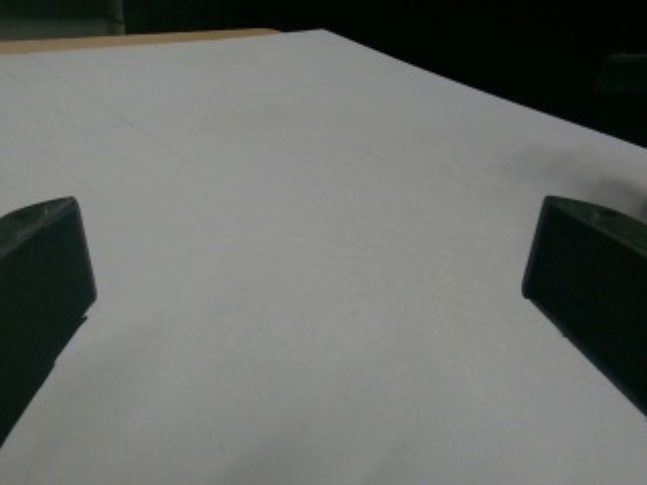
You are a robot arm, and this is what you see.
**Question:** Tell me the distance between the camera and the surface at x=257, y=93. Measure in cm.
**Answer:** 37.7cm.

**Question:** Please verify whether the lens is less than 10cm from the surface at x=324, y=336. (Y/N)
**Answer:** N

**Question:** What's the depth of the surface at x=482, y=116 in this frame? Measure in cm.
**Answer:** It's 45.7cm away.

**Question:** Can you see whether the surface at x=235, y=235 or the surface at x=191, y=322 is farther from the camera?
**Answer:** The surface at x=235, y=235 is more distant.

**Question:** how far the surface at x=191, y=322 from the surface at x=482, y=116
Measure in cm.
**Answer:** Around 39.4cm, point to point.

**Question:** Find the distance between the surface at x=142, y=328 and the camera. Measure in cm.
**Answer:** Roughly 15.5cm.

